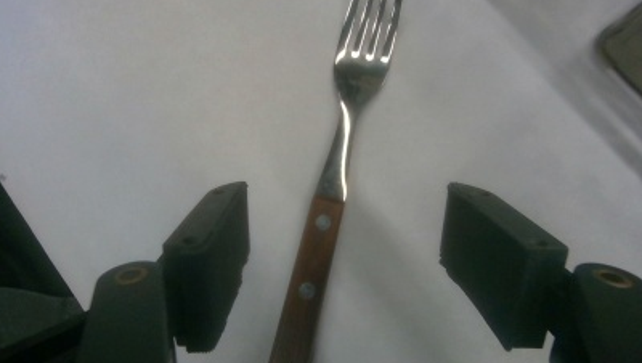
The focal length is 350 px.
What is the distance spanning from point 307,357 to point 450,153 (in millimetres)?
101

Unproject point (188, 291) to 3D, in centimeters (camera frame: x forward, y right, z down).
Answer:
(6.9, -2.6, 2.2)

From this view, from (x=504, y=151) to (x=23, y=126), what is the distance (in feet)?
0.708

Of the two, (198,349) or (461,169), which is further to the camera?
(461,169)

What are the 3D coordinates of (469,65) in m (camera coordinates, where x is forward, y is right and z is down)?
(0.155, 0.066, -0.052)

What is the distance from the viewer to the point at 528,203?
0.147 metres

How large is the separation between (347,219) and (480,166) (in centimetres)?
6.1

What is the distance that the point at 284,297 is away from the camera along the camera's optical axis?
0.145m

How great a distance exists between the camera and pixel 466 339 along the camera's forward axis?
0.463 ft

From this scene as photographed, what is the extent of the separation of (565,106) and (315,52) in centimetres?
11.2

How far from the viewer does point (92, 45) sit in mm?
160

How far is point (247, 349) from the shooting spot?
0.469 feet

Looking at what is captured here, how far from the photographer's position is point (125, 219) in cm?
15.0

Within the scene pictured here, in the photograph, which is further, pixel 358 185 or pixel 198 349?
pixel 358 185

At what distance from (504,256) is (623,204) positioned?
11.3 cm

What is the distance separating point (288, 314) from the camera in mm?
135

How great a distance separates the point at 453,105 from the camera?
0.153 meters

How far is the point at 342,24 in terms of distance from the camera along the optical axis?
0.522 ft

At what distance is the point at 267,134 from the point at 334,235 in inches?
2.09

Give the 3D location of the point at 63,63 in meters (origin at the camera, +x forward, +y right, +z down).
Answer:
(0.160, -0.121, -0.055)
